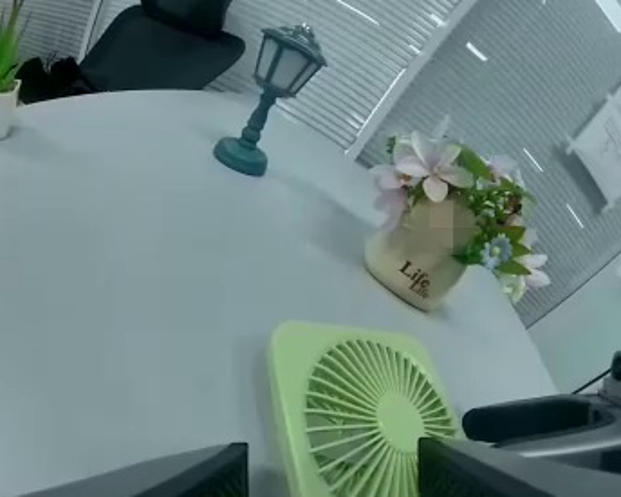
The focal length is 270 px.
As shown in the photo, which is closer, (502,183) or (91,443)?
(91,443)

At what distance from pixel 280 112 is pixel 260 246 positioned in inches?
28.14

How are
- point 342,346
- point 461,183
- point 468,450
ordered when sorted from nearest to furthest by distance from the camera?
point 468,450 → point 342,346 → point 461,183

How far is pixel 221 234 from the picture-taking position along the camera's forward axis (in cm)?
23.6

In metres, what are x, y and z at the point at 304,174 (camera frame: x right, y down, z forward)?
(-0.011, -0.126, 0.473)

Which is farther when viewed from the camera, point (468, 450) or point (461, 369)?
point (461, 369)

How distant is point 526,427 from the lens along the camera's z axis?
13.5cm

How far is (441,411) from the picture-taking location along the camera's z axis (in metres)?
0.144

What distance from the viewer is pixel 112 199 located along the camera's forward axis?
201mm

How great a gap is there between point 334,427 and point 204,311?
0.350 ft

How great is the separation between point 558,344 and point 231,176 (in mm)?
1529

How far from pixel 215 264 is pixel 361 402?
144 millimetres

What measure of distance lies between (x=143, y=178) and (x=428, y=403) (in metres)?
0.302

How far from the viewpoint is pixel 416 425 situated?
0.125 metres

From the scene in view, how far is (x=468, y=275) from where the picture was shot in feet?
1.927

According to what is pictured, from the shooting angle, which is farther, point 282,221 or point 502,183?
point 282,221

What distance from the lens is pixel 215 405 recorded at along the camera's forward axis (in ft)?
0.396

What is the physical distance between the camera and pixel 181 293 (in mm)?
167

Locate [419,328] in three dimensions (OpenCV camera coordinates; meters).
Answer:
(0.126, 0.088, 0.288)

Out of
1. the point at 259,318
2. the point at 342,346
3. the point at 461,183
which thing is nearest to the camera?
the point at 342,346

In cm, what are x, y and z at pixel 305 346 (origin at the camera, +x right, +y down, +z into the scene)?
(-0.3, 5.1, 13.7)

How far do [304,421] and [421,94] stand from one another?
3.017ft

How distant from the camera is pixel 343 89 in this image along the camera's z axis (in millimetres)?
794
